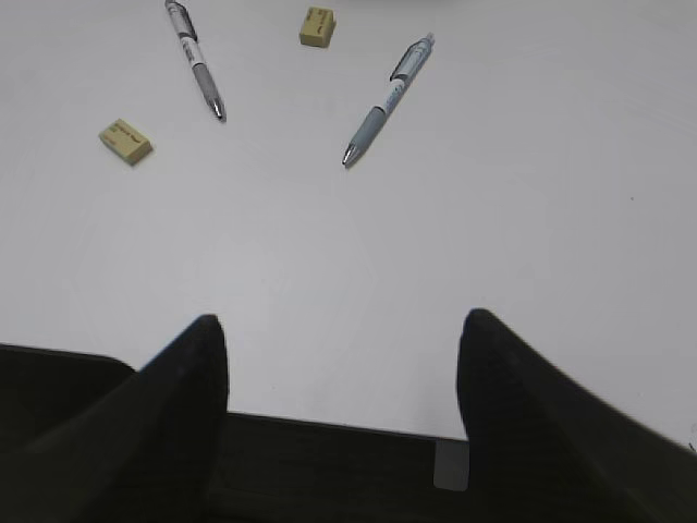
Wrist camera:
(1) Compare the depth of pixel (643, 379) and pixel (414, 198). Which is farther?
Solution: pixel (414, 198)
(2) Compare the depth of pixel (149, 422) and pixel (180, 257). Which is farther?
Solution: pixel (180, 257)
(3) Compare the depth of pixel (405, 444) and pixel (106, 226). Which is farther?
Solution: pixel (106, 226)
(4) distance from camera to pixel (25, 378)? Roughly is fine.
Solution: I'd estimate 33 centimeters.
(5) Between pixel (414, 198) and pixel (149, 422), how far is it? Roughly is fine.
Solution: The distance is about 31 centimeters.
